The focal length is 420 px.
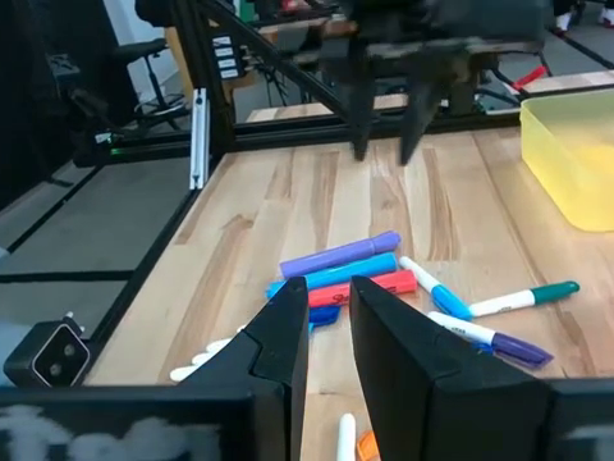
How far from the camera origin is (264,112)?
2.637ft

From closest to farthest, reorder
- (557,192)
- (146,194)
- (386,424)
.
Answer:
(386,424) < (557,192) < (146,194)

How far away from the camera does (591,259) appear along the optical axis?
36.3 cm

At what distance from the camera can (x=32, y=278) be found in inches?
79.81

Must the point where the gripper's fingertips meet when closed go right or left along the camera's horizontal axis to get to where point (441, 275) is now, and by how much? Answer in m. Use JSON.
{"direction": "right", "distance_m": 0.113}

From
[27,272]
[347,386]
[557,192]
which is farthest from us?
[27,272]

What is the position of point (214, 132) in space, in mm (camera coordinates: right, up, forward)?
(-146, 154, 648)

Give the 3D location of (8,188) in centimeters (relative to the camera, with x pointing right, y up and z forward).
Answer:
(-203.8, 28.3, 275.0)

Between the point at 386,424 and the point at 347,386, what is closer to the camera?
the point at 386,424

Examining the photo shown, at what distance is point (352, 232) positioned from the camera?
44.8cm

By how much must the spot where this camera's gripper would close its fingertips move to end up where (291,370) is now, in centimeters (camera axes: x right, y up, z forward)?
(-1.0, -0.3, -4.7)

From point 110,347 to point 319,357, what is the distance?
188mm

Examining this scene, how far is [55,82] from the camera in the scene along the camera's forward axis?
61.4 cm

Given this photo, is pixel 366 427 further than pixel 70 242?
No

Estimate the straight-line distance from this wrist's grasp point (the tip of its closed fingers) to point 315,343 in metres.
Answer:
0.236

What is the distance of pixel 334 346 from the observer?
1.080ft

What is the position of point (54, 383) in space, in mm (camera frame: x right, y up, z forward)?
(-190, -115, 304)

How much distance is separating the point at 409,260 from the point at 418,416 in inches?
13.05

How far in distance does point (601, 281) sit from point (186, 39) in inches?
22.01

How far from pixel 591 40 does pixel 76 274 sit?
424.1 cm

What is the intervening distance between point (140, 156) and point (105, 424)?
0.745 m

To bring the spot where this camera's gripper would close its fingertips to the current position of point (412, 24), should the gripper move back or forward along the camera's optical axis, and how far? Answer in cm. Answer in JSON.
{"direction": "forward", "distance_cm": 16.9}

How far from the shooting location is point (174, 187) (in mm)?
2628

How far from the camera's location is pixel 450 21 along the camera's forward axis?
265 millimetres

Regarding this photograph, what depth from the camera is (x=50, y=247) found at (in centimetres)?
224.9

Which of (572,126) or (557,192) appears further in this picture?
(572,126)

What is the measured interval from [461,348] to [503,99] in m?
0.628
